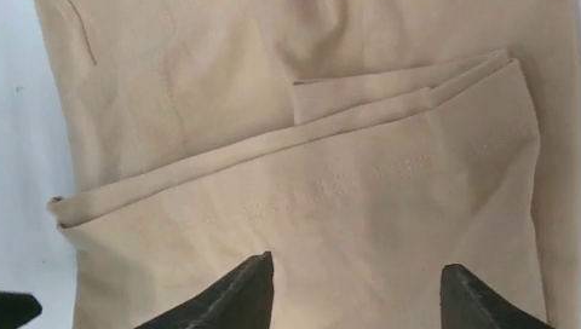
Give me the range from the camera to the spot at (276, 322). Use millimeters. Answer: approx. 247mm
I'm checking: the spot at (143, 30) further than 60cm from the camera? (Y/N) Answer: N
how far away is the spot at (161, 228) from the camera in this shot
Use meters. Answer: approx. 0.286m
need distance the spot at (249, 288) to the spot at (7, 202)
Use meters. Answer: approx. 0.324m
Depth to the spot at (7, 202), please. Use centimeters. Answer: approx. 39.1cm
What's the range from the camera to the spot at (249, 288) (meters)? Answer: approx. 0.124m
